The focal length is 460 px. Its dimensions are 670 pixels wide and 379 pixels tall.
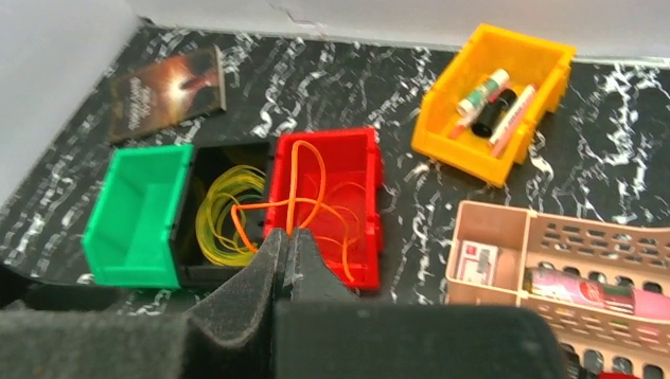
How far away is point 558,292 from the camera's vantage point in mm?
433

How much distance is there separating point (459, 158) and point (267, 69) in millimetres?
373

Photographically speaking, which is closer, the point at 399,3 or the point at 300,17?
the point at 399,3

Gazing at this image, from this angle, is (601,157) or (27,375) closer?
(27,375)

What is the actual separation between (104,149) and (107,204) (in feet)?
0.674

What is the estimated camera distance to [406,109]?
0.650m

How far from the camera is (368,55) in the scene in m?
0.723

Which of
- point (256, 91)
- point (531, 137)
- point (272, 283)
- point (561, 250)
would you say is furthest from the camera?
point (256, 91)

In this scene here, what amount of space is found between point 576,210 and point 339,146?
27.7cm

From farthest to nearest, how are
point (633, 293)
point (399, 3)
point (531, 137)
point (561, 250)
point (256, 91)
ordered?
point (256, 91) > point (399, 3) > point (531, 137) > point (561, 250) > point (633, 293)

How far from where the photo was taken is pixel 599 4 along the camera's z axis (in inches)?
22.88

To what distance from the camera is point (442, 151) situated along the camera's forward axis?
0.558 meters

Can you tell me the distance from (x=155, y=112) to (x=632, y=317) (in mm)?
698

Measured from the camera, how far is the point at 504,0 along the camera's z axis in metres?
0.621

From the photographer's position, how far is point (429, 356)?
0.032 meters

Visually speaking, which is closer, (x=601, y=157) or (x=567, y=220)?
(x=567, y=220)

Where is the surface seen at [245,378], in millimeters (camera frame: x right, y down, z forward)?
(-10, 21, 50)

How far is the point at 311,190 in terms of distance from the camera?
0.600 m

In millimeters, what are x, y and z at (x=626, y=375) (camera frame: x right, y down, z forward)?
(250, 160, 406)

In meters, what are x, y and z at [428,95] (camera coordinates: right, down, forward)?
(0.111, -0.112, 0.552)

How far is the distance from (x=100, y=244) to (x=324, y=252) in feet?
0.941

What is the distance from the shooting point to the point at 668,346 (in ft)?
1.338

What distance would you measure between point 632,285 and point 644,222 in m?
0.076
